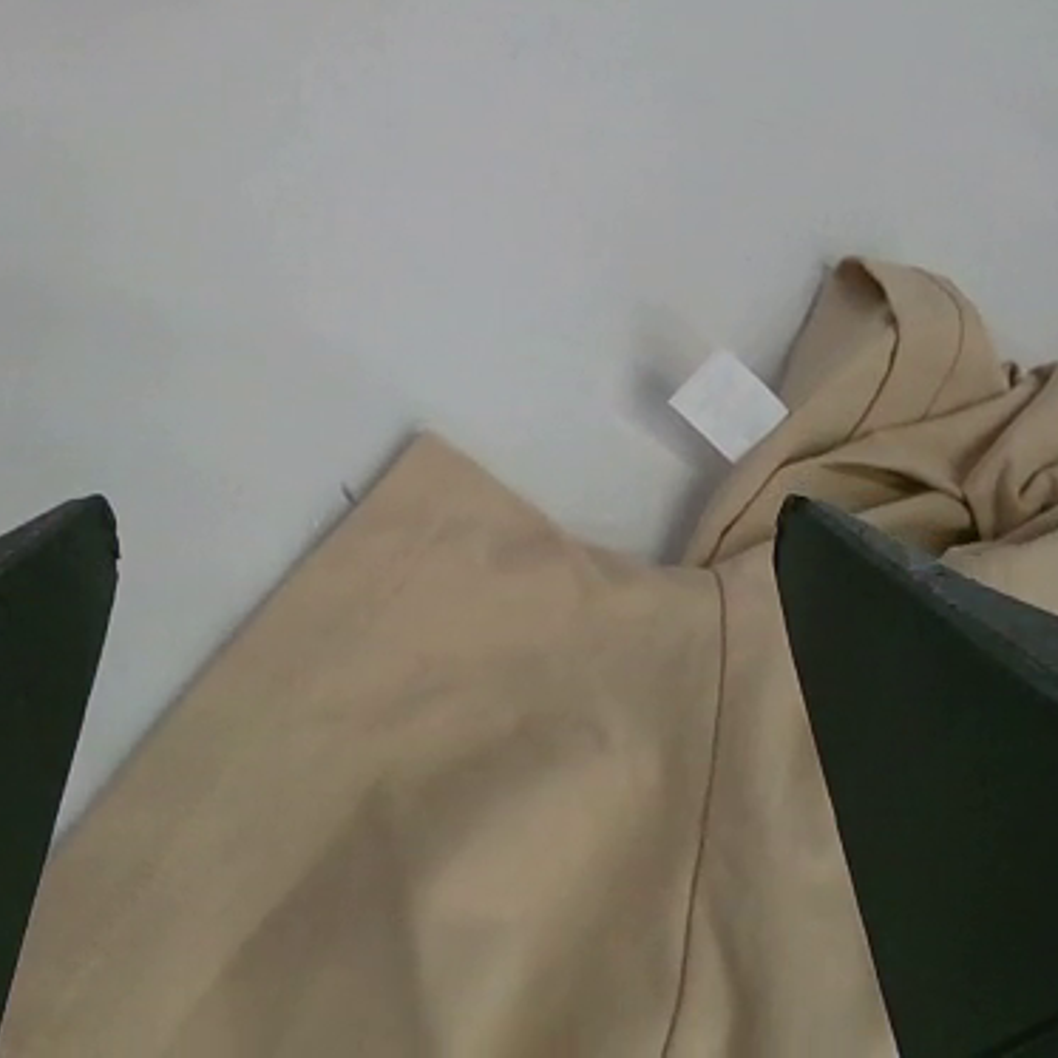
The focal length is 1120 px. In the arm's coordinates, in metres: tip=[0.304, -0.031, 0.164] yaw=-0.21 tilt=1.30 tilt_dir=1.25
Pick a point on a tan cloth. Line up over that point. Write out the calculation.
Tan cloth: at (483, 801)
Spot straight below the gripper: (229, 677)
Gap right in the picture ≈ 0.068 m
Gap up in the picture ≈ -0.028 m
Picture right, in the arm's axes = (cos(yaw), sin(yaw)) = (cos(-0.21), sin(-0.21)) = (0.978, -0.208)
Picture up, in the arm's axes = (-sin(yaw), cos(yaw)) = (0.208, 0.978)
Move = gap right · picture right + gap up · picture up = 0.068 · (0.978, -0.208) + (-0.028) · (0.208, 0.978) = (0.061, -0.042) m
New position = tip + move = (0.304, -0.031) + (0.061, -0.042) = (0.365, -0.073) m
Length of the move = √(0.061² + (-0.042)²) = 0.074 m
Lined up before moving (within 0.02 m)? 0.074 ≥ 0.02, so no
